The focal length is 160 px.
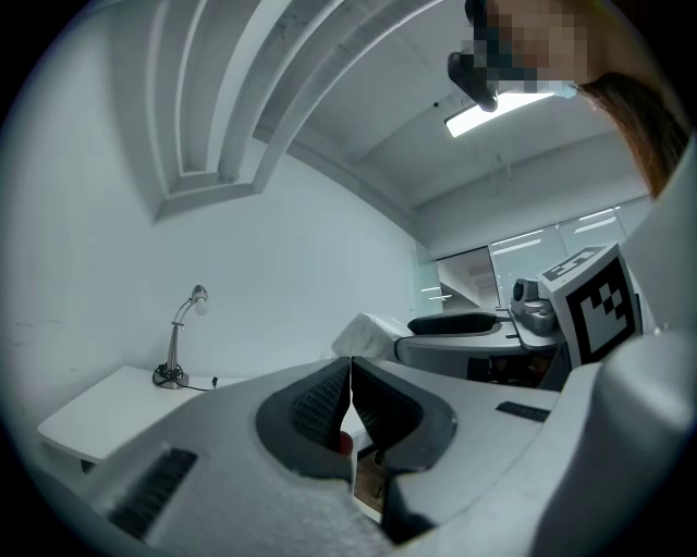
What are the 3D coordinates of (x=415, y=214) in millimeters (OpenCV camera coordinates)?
(1248, -1195, 2877)

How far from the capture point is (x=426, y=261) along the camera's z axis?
2.408 meters

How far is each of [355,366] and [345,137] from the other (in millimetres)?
2467

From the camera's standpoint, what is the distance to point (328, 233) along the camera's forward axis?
4.143 ft

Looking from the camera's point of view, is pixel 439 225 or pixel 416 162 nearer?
pixel 416 162

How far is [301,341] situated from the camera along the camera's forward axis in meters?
0.942

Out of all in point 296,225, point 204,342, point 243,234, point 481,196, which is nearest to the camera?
point 204,342

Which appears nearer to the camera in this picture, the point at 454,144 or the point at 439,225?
the point at 454,144

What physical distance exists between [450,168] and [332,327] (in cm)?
285.4

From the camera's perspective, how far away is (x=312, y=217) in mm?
1190

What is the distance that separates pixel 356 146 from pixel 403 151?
0.690 meters

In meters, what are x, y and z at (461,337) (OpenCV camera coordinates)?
(0.083, 0.045, 0.105)

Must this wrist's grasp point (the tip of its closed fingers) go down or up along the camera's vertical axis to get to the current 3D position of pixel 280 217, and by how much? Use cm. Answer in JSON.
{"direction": "up", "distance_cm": 46.1}

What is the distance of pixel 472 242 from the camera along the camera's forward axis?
2.177 metres

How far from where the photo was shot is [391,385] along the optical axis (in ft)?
0.218

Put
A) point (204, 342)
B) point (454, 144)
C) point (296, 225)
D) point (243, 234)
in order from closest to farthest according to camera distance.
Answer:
point (204, 342)
point (243, 234)
point (296, 225)
point (454, 144)

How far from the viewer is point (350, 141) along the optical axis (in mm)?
1778

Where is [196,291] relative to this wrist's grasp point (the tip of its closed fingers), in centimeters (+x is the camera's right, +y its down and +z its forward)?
(-53.5, -0.8, 33.8)

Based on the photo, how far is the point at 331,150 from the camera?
5.631 ft

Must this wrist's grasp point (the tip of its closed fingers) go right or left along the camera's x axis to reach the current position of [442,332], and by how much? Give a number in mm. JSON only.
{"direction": "right", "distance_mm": 97}

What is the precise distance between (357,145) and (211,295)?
7.549ft

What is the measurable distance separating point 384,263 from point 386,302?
41.0cm

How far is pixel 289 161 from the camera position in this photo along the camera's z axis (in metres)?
1.141

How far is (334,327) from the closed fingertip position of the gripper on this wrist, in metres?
1.060

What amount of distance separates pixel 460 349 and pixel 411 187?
122.76 inches

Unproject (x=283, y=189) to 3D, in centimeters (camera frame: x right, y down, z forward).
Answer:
(-47.7, -64.3, 106.9)

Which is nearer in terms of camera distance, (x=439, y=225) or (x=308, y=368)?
(x=308, y=368)
